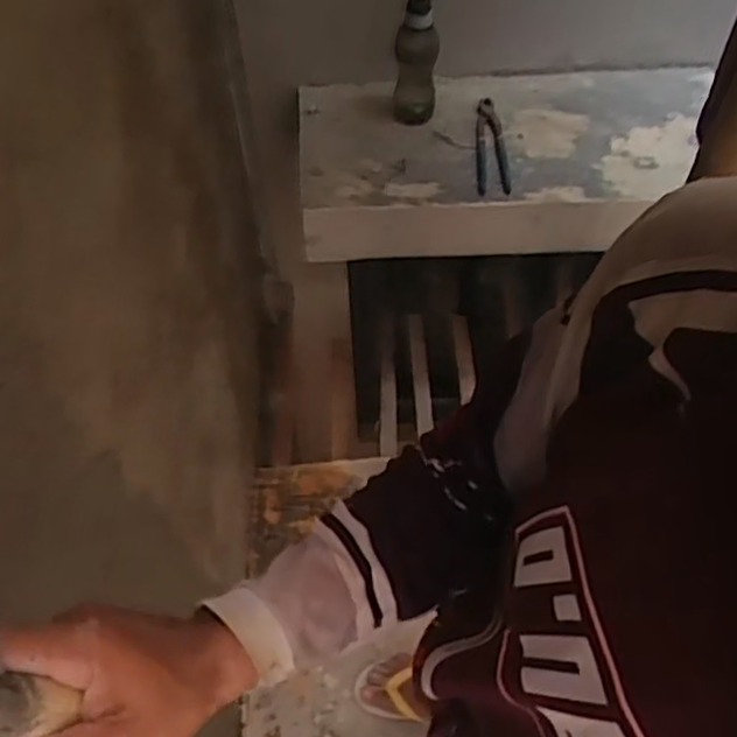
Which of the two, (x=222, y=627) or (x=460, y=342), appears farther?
(x=460, y=342)

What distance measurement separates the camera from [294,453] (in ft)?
6.47

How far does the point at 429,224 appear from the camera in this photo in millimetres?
1298

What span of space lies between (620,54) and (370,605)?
1.24 metres

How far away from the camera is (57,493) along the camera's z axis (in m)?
0.57

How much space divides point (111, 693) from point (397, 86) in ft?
3.80

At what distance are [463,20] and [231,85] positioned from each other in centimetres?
46.2

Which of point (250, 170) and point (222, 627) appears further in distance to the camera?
point (250, 170)

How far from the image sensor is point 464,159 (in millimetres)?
1293

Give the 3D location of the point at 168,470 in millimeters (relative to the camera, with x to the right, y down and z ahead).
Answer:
(-234, 120, 905)

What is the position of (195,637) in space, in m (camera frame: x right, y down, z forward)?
(-0.092, 0.143, 0.410)

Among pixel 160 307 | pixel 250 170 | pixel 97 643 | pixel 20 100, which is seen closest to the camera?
pixel 97 643

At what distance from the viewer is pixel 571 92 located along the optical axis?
136.0 centimetres

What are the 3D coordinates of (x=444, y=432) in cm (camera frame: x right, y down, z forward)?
(4.8, 4.0, 49.0)

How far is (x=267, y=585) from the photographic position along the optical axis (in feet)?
1.43

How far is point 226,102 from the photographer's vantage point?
146.4 cm

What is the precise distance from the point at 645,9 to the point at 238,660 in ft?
4.17

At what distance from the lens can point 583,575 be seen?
28.6cm

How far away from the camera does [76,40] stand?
0.67 meters

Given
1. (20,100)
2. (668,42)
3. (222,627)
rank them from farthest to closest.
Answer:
1. (668,42)
2. (20,100)
3. (222,627)

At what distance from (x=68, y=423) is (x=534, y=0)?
0.98 m

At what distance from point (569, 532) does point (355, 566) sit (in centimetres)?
17.7
